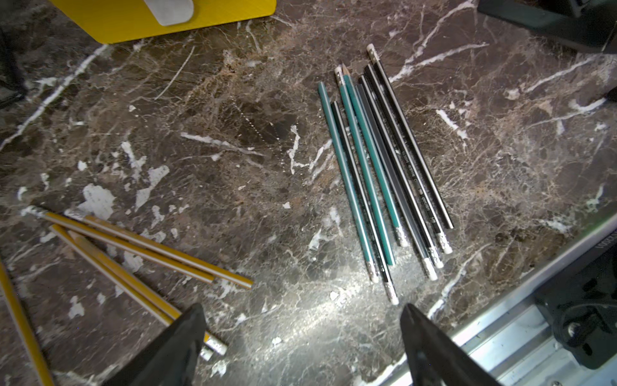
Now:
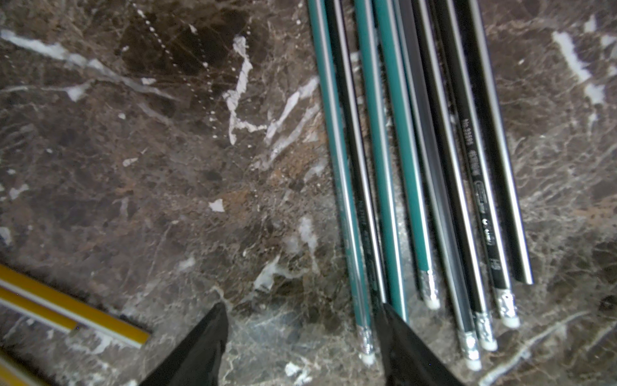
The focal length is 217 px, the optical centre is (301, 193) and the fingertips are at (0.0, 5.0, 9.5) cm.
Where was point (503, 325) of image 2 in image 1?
[445, 254]
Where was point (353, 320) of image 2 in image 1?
[364, 261]
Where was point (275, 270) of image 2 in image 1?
[319, 237]
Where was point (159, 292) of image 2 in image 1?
[257, 256]
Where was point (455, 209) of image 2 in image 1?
[407, 194]
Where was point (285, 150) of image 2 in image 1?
[319, 174]
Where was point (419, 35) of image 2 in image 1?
[375, 117]
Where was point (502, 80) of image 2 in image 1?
[417, 132]
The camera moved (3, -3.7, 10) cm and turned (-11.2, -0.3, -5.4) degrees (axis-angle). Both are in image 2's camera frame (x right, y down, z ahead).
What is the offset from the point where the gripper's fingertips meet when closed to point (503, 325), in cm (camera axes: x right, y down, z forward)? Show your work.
In image 1: (445, 254)
Lens distortion: small
With the camera's turn undone = (445, 254) rotated by (11.2, 0.3, 5.4) degrees = (437, 223)
Disparity in y = 223 - 325 = -102 px
Pixels from centre = 223 - 193 = 30 px
Depth = (focal length · move down - pixels from centre · move ahead) / disparity = (217 · (-3.7) - 30 · 10) / (-102) = (-802.9 - 300) / (-102) = -1102.9 / (-102) = 10.8 cm
Right of the camera ≈ 10.1 cm
Down from the camera ≈ 6.2 cm
Offset = (right, down, depth) - fingertips = (10.1, 6.2, 10.8) - (0.0, 5.0, 9.5) = (10.1, 1.2, 1.3) cm
Between the fingers? no
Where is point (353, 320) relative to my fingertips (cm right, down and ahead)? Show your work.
In image 1: (364, 261)
Lens distortion: small
With the camera's turn undone = (364, 261) rotated by (11.2, 0.3, 5.4) degrees = (358, 222)
Disparity in y = 222 - 320 = -98 px
Pixels from centre = 222 - 193 = 29 px
Depth = (focal length · move down - pixels from centre · move ahead) / disparity = (217 · (-3.7) - 29 · 10) / (-98) = (-802.9 - 290) / (-98) = -1092.9 / (-98) = 11.2 cm
Right of the camera ≈ 2.7 cm
Down from the camera ≈ 6.2 cm
Offset = (right, down, depth) - fingertips = (2.7, 6.2, 11.2) - (0.0, 5.0, 9.5) = (2.7, 1.2, 1.7) cm
Between the fingers? maybe
